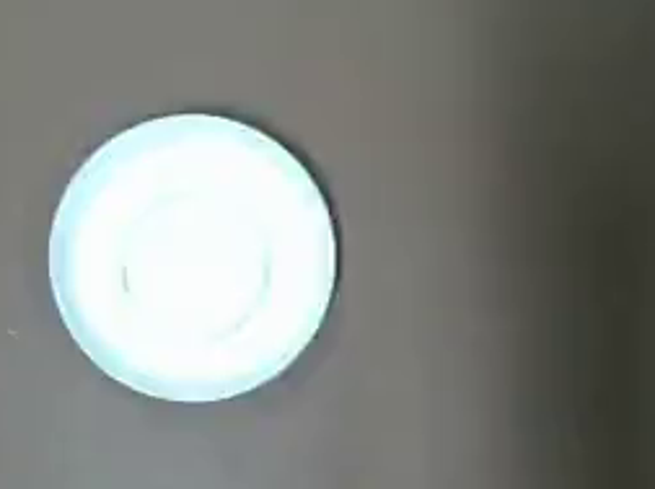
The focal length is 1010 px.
How far is the white round disc @ x=190, y=234 from me, looking through this camera in cm? Reply in plain English. Approximately 66.2cm.
What's the white round disc @ x=190, y=234's width in cm? Reply in plain English. Just about 18.6cm.
